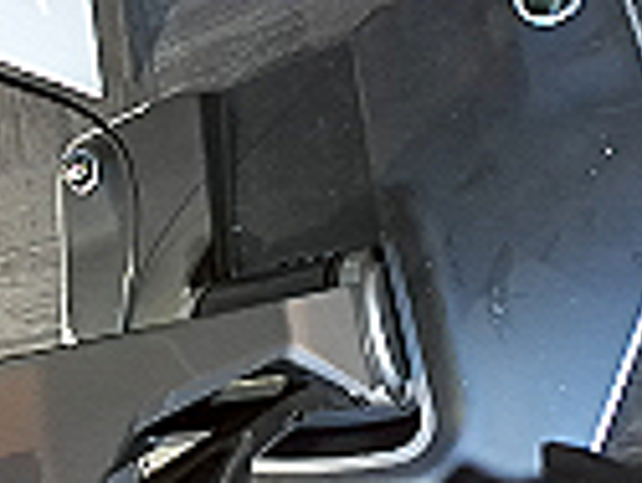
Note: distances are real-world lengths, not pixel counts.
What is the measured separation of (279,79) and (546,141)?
0.313 metres

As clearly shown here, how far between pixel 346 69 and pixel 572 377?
381mm

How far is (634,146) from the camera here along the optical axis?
1.166ft

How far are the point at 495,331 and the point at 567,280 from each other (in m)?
0.070

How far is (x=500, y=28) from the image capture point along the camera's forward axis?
40.7 cm

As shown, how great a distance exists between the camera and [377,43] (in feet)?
1.485

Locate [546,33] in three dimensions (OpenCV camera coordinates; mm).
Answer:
(197, -182, 391)

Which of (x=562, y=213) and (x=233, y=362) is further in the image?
(x=562, y=213)

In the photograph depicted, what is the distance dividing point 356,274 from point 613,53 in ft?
0.924

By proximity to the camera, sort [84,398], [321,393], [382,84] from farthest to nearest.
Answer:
[382,84], [321,393], [84,398]

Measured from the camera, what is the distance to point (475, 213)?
0.394 m

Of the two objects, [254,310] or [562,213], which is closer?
[254,310]

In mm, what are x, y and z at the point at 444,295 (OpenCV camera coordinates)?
(108, 48, 394)

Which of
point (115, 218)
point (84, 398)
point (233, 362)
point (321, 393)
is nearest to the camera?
point (84, 398)

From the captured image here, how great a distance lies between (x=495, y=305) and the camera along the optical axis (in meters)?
0.378

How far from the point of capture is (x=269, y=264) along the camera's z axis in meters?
0.487

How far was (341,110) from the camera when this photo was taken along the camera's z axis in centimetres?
49.8

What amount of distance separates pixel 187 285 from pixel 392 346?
0.826 ft

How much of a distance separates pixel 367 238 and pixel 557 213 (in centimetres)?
17.1

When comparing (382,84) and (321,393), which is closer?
(321,393)

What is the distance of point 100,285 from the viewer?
546 millimetres

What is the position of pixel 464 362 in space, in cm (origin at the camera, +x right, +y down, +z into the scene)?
(12.2, 10.3, 38.0)

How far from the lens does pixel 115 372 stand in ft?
0.470
